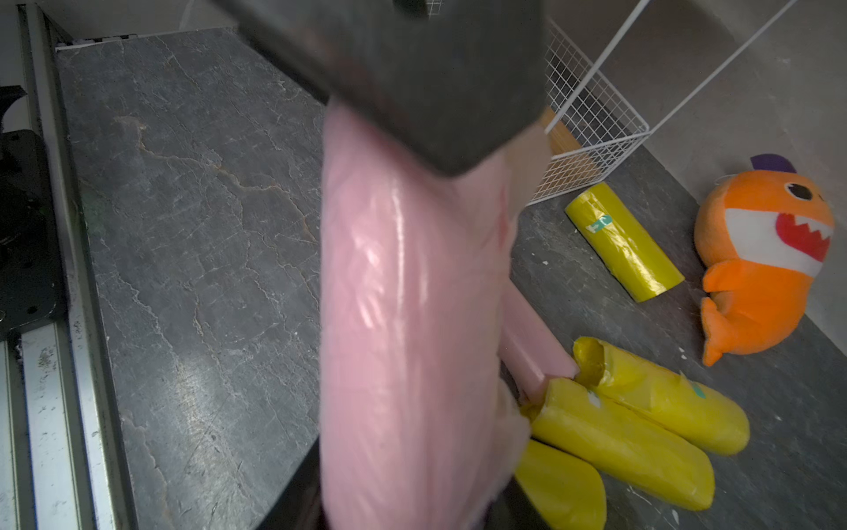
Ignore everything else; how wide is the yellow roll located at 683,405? 0.044 m.
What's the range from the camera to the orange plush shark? 0.319 m.
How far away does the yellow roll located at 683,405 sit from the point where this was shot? 0.249 m.
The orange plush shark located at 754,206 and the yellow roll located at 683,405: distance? 0.230 m.
